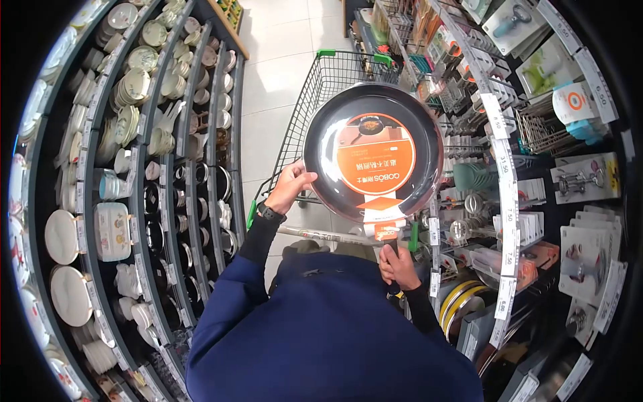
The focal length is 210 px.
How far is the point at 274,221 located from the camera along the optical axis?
42.6 cm

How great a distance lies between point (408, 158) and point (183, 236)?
1.13 meters

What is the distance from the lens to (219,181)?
1.40 metres

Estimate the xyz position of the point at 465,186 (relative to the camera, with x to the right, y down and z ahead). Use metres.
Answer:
(0.500, -0.082, 0.622)

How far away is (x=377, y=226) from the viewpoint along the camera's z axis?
41.6 centimetres

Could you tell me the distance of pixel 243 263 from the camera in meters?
0.40

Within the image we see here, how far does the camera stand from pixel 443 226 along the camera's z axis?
900 millimetres

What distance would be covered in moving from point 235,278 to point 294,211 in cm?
120.8

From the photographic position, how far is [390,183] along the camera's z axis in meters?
0.43

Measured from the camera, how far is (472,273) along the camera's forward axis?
0.90m

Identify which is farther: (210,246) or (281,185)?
(210,246)

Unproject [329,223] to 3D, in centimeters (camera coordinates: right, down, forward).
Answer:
(2.3, 11.3, 159.6)

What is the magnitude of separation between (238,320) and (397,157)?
16.68 inches

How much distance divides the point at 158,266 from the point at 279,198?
915mm

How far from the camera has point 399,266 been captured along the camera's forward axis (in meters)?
0.40

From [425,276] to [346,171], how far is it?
777mm

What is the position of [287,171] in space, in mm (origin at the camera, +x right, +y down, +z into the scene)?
(-82, -79, 425)

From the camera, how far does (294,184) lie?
15.42 inches

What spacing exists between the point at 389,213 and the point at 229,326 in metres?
0.37
